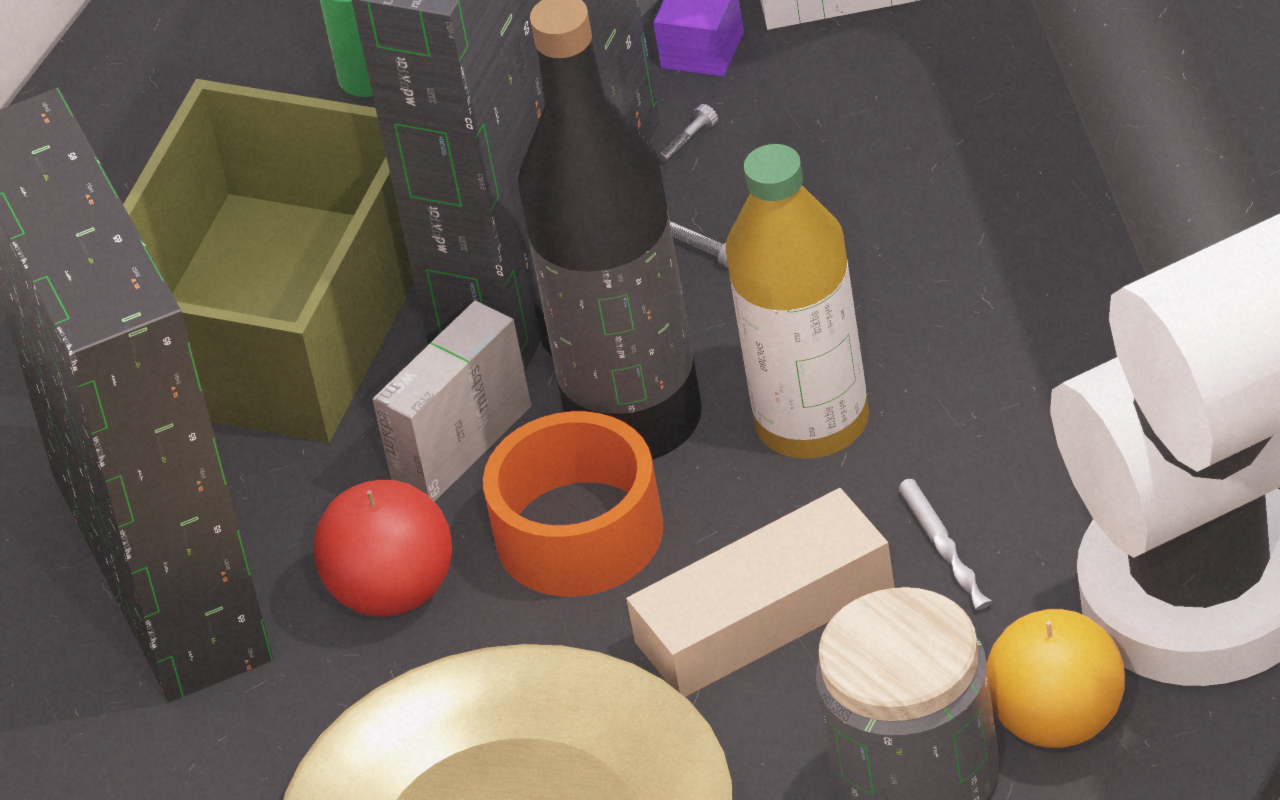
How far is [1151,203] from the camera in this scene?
2890 millimetres

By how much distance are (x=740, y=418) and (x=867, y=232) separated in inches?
6.14

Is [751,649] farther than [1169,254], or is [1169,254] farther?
[751,649]

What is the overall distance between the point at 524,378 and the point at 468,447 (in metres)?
0.052

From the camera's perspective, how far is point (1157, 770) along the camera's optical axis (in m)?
3.011

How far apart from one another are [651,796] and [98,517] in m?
0.336

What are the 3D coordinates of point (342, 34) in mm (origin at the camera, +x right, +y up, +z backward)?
(-174, 214, -3409)

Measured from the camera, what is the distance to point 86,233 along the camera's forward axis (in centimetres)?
299.8

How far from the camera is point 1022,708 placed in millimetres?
2992

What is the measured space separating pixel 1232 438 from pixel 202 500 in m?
0.565

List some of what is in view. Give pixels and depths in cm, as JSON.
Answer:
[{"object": "block", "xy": [759, 592], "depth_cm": 308.4}, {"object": "bottle", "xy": [604, 246], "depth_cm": 309.1}]

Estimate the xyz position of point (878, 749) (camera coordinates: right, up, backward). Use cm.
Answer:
(12.1, -17.7, -295.1)

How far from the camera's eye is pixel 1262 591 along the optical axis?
3.040 metres

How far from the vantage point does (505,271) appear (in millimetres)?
3215

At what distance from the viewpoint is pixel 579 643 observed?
3.123 metres

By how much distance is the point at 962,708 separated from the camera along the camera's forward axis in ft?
9.662

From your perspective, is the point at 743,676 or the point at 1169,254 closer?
the point at 1169,254
